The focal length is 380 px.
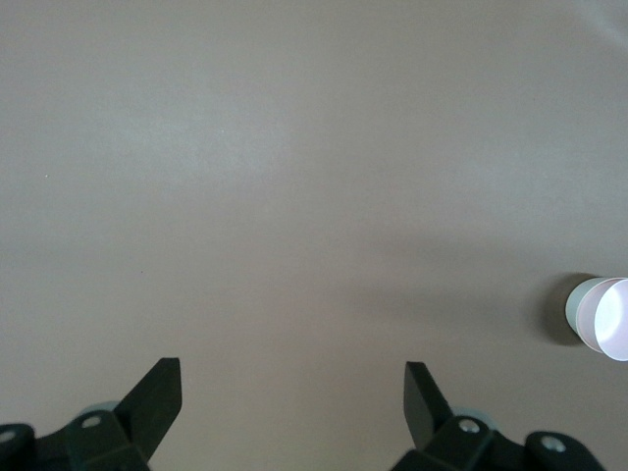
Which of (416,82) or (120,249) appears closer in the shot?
(416,82)

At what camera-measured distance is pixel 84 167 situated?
58.3 centimetres

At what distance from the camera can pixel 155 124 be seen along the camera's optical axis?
1.880ft

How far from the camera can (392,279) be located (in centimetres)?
59.4

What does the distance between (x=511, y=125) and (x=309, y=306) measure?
1.348ft

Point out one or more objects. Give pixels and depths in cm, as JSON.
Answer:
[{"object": "pink bowl", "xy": [601, 313], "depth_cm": 52.4}]

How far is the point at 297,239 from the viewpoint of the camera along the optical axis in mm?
591

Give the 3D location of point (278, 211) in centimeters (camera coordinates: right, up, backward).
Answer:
(-6.0, 4.3, -58.6)

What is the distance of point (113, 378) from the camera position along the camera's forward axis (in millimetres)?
626

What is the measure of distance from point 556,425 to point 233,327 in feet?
1.80

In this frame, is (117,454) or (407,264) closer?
(117,454)

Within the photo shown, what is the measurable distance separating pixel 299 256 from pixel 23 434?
496mm

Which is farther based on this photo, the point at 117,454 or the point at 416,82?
the point at 416,82

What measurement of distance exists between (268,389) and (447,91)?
541mm

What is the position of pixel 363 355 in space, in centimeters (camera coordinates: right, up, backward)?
(7.5, -18.6, -61.0)

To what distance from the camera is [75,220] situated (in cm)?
59.4

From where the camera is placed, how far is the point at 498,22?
21.40 inches

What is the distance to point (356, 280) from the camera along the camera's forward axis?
59.6 centimetres
